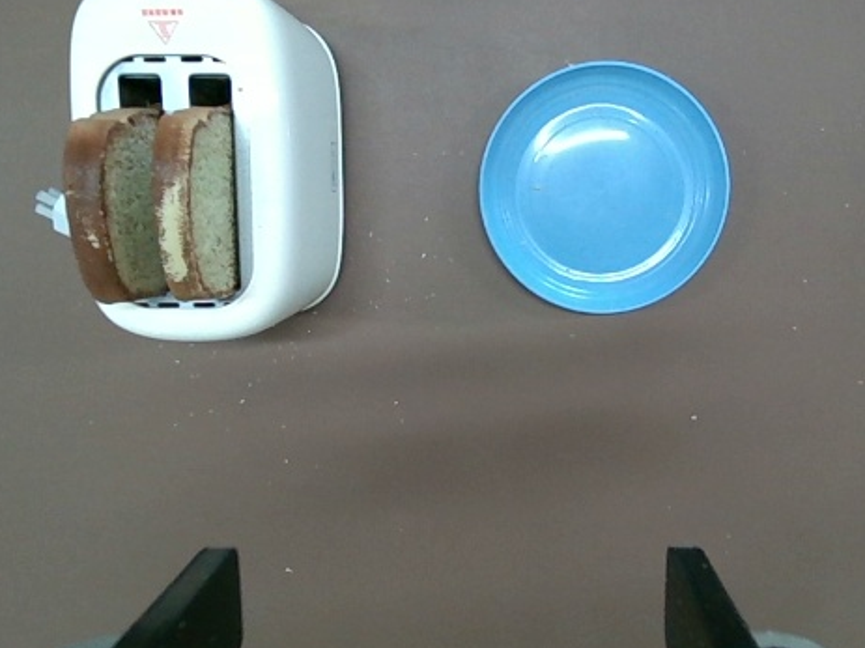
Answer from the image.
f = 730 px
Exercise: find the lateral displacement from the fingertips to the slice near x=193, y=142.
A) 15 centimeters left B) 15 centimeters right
A
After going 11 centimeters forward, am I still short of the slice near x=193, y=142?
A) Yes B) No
A
